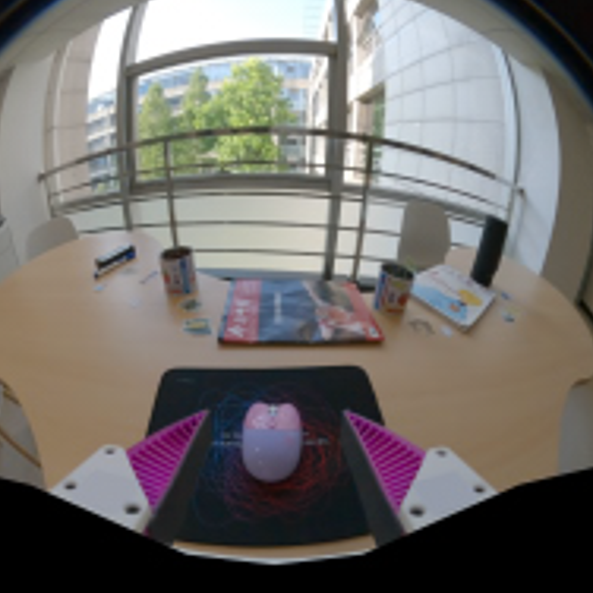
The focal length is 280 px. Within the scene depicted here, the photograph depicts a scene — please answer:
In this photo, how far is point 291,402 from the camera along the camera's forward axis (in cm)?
33.9

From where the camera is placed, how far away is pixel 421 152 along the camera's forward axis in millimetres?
1497

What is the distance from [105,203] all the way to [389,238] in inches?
85.77

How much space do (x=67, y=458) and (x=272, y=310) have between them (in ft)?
1.400

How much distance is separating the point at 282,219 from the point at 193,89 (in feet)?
3.800

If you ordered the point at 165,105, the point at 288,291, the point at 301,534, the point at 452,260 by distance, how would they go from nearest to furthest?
the point at 301,534, the point at 288,291, the point at 452,260, the point at 165,105

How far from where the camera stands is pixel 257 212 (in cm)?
180.4

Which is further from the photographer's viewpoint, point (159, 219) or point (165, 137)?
point (159, 219)

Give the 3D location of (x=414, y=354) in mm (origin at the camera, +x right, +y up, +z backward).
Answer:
(204, -96, -434)

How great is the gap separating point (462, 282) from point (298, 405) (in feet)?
1.972

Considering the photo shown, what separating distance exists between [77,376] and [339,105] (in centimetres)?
187.5

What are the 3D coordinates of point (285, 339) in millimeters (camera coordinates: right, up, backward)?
(-17, -68, -442)

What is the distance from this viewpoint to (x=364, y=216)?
5.700 feet

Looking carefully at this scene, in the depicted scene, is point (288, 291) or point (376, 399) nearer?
point (376, 399)

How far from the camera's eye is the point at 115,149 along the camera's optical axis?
1.445 meters

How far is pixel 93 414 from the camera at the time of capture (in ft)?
0.899

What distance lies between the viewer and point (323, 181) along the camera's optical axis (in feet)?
5.686

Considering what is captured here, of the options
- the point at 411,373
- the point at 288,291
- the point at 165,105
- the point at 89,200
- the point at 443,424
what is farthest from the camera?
the point at 89,200

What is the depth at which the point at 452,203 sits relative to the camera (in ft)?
5.805

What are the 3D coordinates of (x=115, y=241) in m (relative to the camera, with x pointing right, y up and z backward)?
(-0.641, 0.210, -0.819)

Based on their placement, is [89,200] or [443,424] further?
[89,200]

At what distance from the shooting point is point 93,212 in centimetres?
173.9

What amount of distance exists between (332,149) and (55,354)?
5.774 ft
